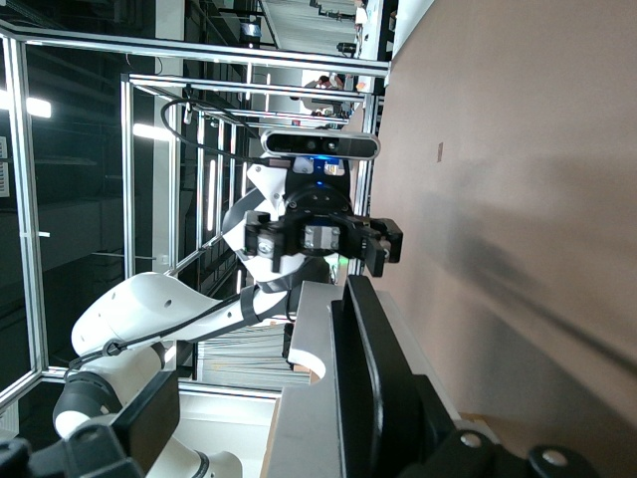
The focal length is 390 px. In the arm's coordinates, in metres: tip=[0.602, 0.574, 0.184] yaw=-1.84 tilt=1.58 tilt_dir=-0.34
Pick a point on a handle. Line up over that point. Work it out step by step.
Handle: at (373, 369)
Where the gripper would land: (341, 384)
Error right in the picture ≈ 0.016 m
Error up in the picture ≈ -0.023 m (measured parallel to the ground, though from here the point appears above the landing spot)
Picture right, in the arm's axes = (cos(yaw), sin(yaw)) = (cos(-1.84), sin(-1.84)) = (-0.266, -0.964)
Picture up, in the arm's axes = (-sin(yaw), cos(yaw)) = (0.964, -0.266)
Move = error right * picture right + error up * picture up = 0.016 * (-0.266, -0.964) + (-0.023) * (0.964, -0.266) = (-0.026, -0.009) m
Goal = tip + move = (0.602, 0.574) + (-0.026, -0.009) = (0.576, 0.565) m
Length of the move = sqrt((-0.026)^2 + (-0.009)^2) = 0.028 m
Already lined up (within 0.02 m)? 0.028 >= 0.02, so no
